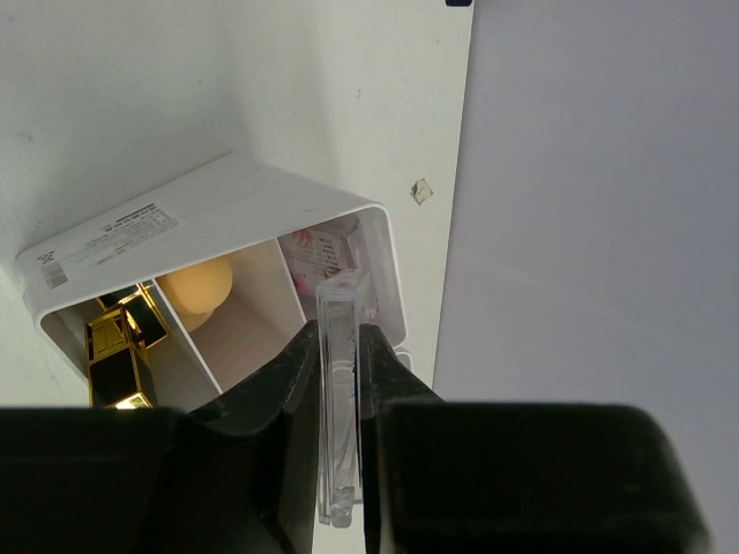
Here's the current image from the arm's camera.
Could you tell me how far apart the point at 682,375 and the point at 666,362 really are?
about 1.4 centimetres
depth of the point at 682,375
about 36.0 centimetres
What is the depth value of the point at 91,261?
about 20.9 centimetres
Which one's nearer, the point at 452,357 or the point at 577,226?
the point at 577,226
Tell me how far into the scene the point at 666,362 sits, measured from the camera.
about 36.7 centimetres
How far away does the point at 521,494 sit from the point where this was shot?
about 3.0 centimetres
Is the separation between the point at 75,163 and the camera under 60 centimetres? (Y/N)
Y
